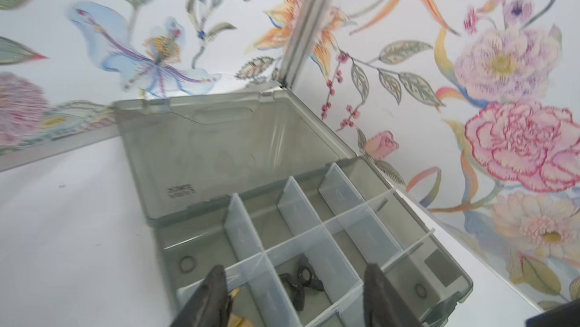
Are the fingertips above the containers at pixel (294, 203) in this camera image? No.
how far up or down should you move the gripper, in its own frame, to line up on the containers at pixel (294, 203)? 13 cm down.
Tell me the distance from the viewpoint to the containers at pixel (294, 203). 32 cm.
